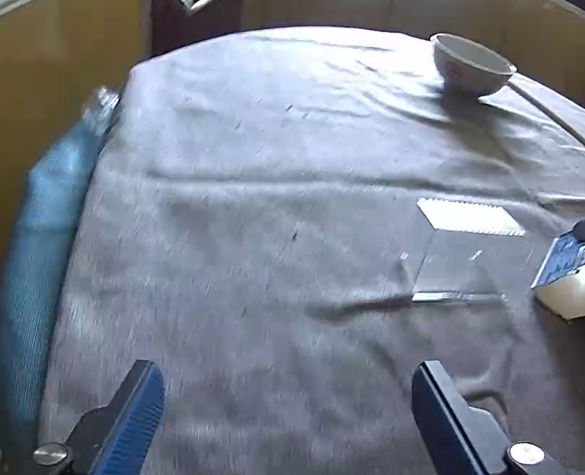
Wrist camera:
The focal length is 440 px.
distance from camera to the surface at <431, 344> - 24.3 cm
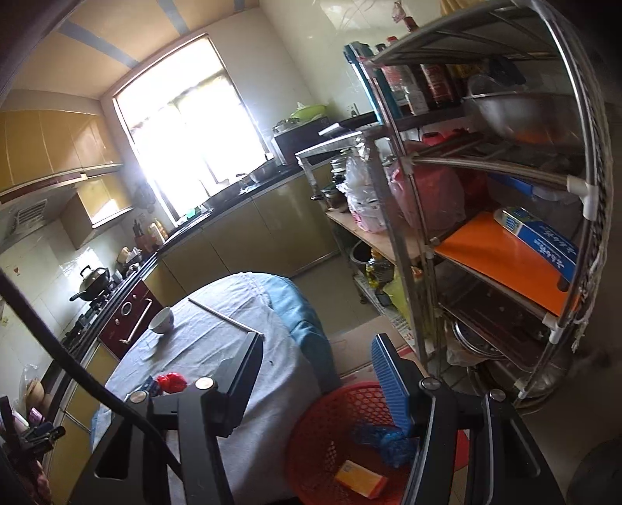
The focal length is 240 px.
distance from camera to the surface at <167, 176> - 188.0 cm
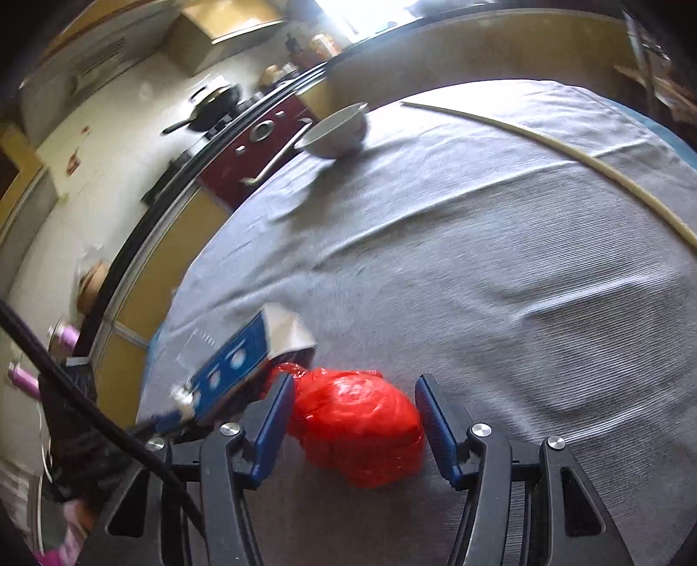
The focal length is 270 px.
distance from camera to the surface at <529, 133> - 17.5 cm
